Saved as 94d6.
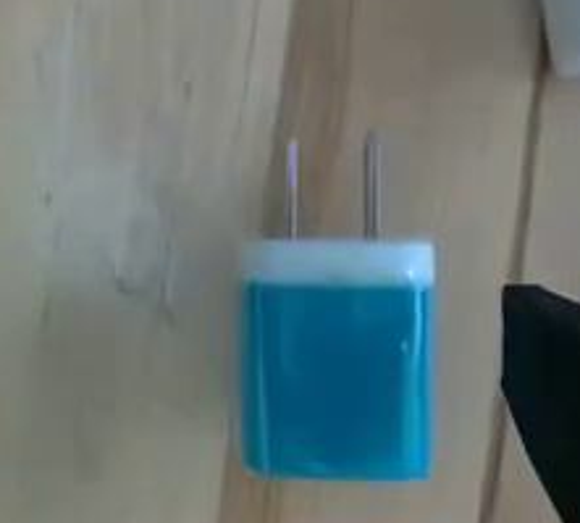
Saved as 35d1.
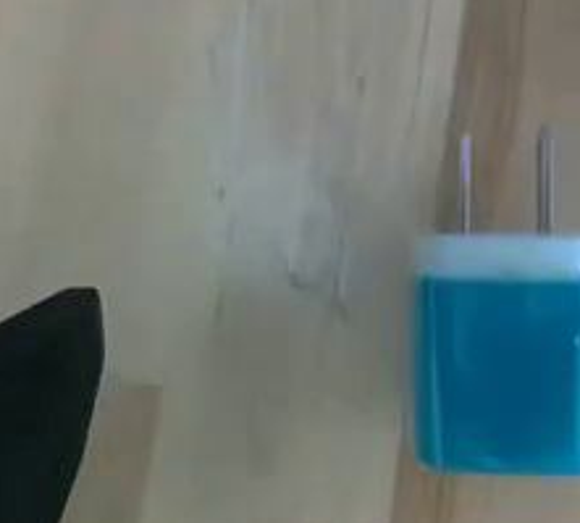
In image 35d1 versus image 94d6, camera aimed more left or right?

left

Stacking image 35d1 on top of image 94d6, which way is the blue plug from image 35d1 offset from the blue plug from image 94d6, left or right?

right

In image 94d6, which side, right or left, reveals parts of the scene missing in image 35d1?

right

